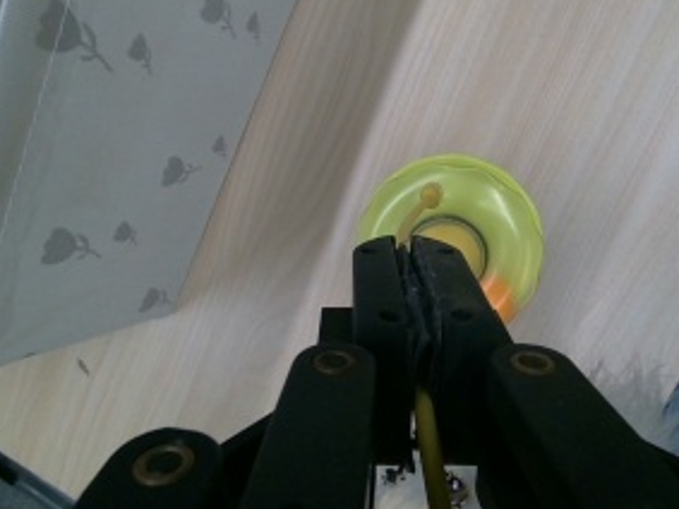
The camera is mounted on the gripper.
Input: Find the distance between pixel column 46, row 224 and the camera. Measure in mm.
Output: 233 mm or so.
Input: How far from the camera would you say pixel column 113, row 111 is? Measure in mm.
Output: I'd estimate 239 mm.
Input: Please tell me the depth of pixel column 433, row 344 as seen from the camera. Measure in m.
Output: Close to 0.089 m.
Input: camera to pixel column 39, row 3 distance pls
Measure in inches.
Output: About 7.3 in.
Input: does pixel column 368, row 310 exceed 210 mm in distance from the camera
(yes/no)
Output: No
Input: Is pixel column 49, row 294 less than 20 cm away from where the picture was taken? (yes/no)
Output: No
